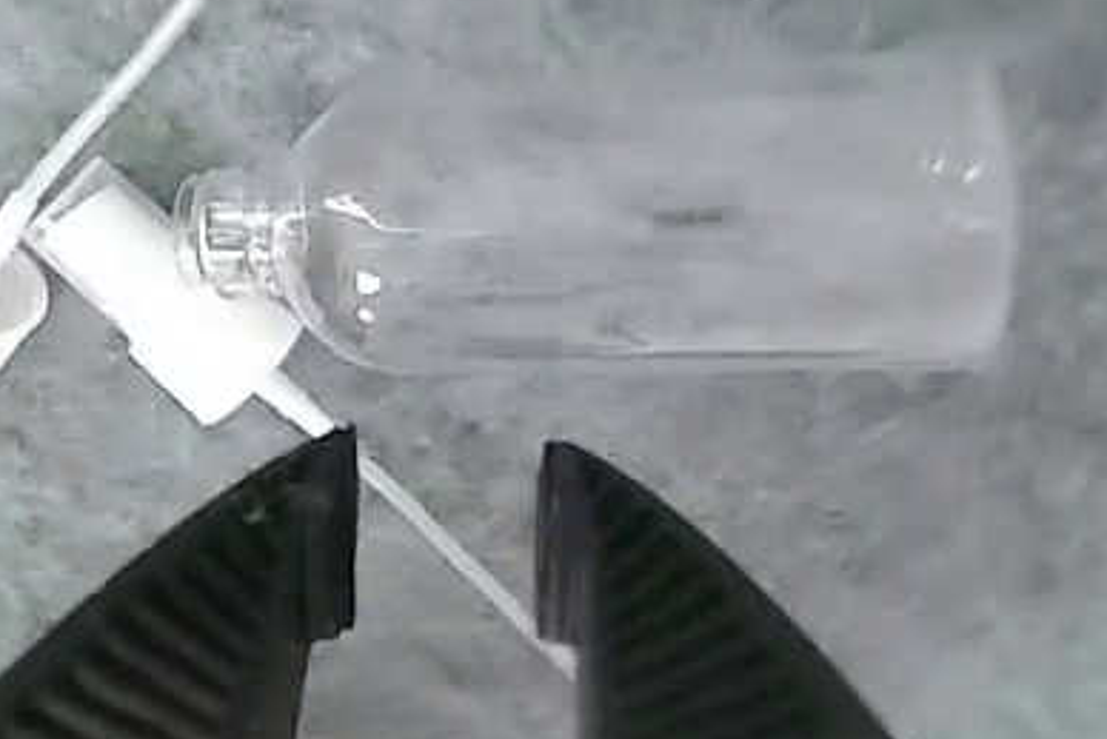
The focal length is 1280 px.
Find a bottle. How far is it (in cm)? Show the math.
Location: (771, 215)
Edge pixels: (178, 216), (1014, 211)
Apparent size = √((1014 - 178)² + (216 - 211)²) = 836 px
Real size ≈ 13.0 cm
Distance from the camera = focal length · real size / apparent size = 1280 · 13.0 / 836 = 19.9 cm
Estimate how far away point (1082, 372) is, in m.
0.212
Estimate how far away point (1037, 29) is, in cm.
18.7
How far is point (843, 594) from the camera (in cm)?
23.3
